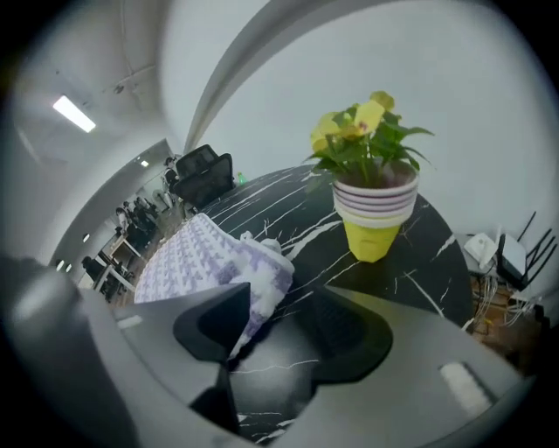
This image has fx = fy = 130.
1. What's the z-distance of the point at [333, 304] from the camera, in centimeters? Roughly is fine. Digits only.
7
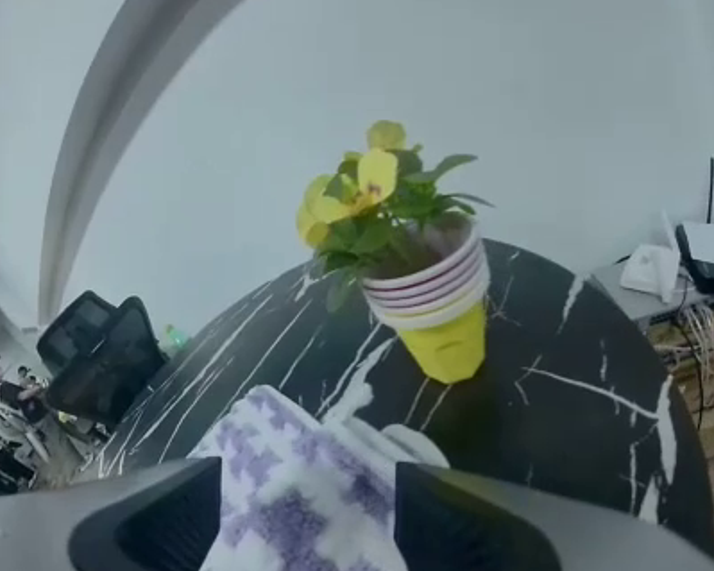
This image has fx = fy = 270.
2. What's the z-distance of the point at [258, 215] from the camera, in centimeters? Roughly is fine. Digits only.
82
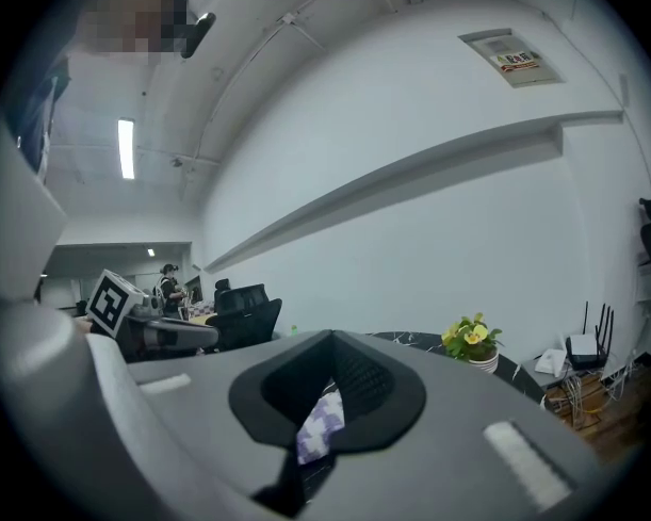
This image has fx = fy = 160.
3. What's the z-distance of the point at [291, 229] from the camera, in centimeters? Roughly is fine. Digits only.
136
